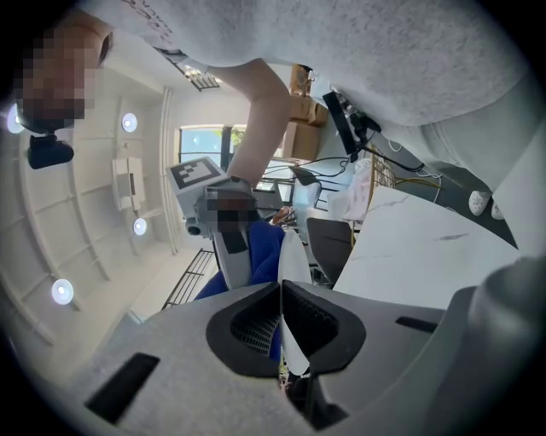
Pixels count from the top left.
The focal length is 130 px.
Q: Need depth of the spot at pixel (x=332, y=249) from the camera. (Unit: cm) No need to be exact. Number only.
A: 68
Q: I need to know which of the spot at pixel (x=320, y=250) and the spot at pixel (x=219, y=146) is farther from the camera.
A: spot at pixel (x=219, y=146)
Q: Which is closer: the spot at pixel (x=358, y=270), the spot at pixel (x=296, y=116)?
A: spot at pixel (x=358, y=270)
